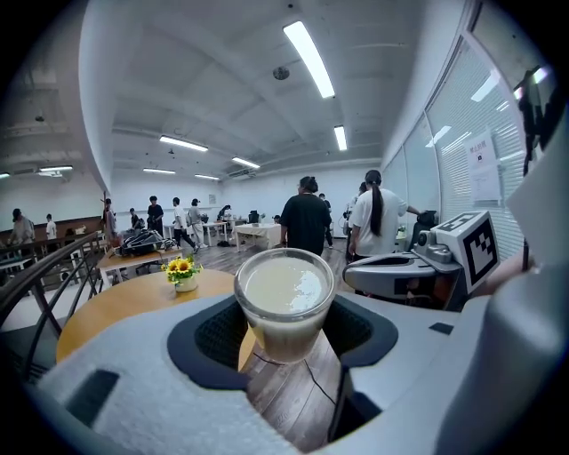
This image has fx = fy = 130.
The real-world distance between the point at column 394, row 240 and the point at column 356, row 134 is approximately 3.91m.
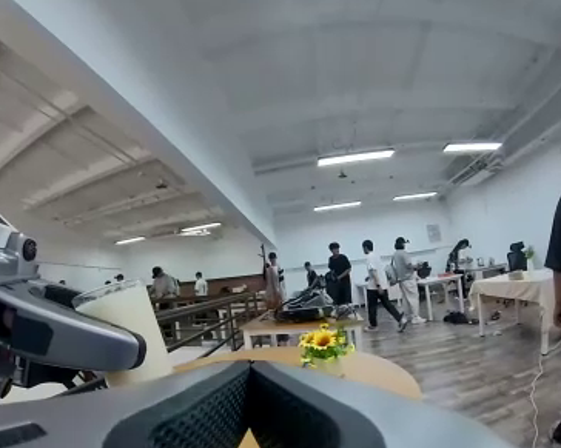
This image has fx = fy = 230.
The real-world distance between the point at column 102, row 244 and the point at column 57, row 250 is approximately 1.31m.
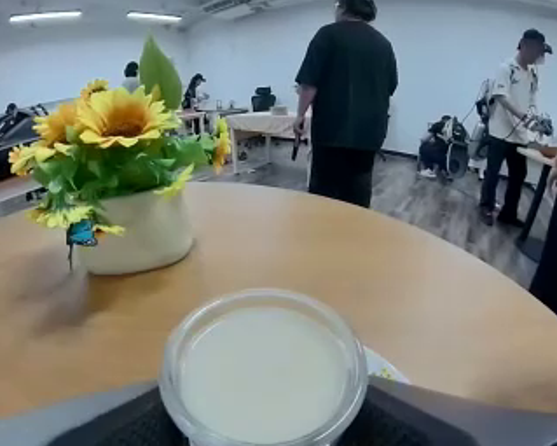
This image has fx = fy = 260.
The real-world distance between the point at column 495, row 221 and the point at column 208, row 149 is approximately 2.93m.
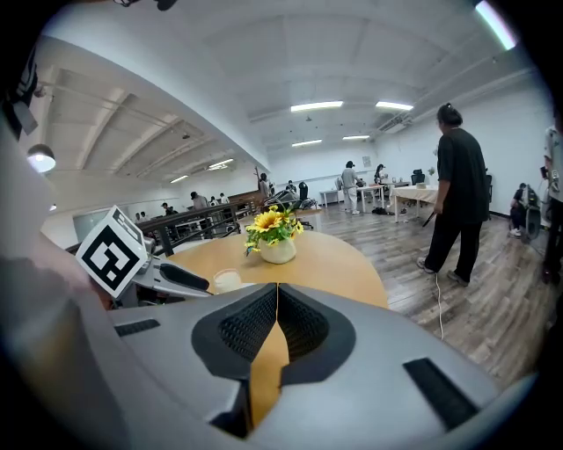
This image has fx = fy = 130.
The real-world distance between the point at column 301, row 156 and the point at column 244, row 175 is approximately 2.52m.
